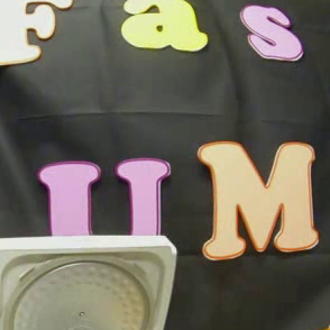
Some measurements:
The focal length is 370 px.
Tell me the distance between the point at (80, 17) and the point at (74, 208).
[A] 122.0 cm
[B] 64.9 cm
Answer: [B] 64.9 cm
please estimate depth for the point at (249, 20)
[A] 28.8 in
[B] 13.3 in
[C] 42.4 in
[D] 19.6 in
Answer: [C] 42.4 in
